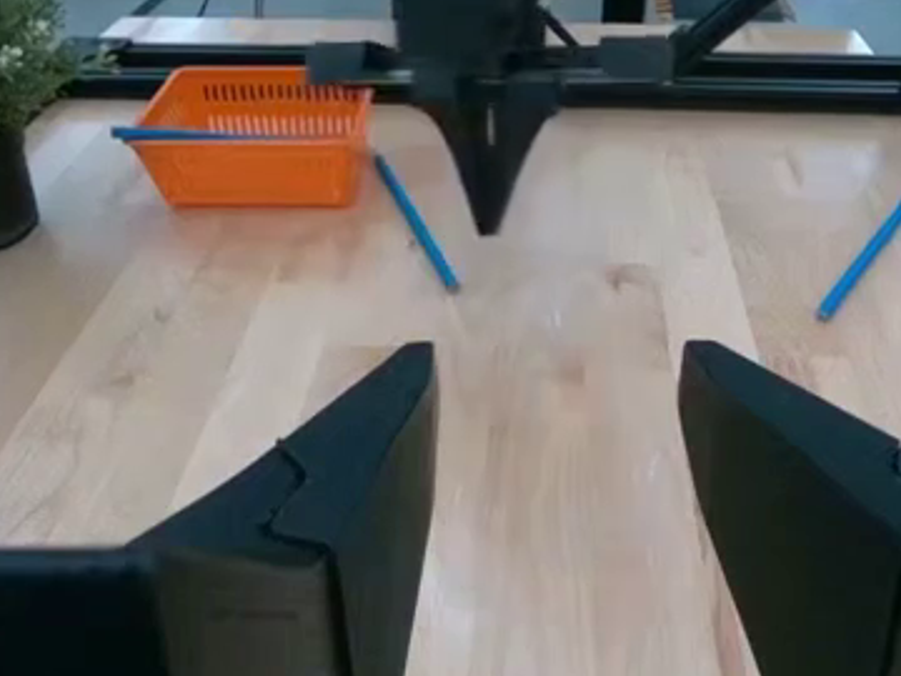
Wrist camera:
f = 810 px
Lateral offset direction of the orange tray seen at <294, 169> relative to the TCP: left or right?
Left, that's it.
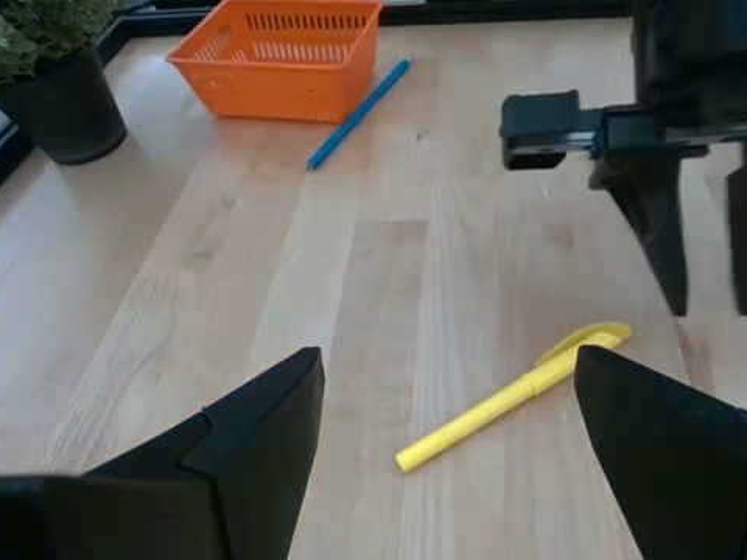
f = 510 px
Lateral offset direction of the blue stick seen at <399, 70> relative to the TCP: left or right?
Left, that's it.
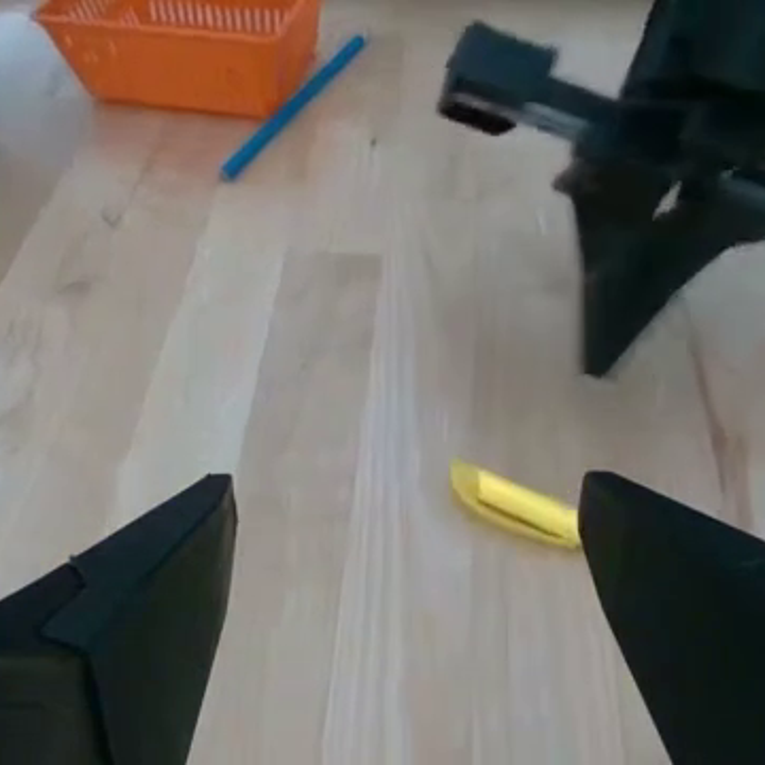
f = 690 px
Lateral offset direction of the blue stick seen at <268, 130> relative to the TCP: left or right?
Left, that's it.
